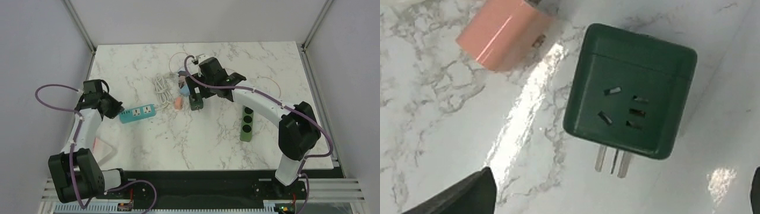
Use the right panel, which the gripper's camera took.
From the hand's current position, the pink plug at (505, 26) is to the left.
With respect to the gripper tips, the lateral displacement of the dark green cube plug adapter at (630, 90) is 0.4 cm to the right.
Along where the gripper points, the separation between its tips and the pink plug at (505, 26) is 11.2 cm.
Along where the gripper points, the separation between its tips and the dark green cube plug adapter at (630, 90) is 7.2 cm.
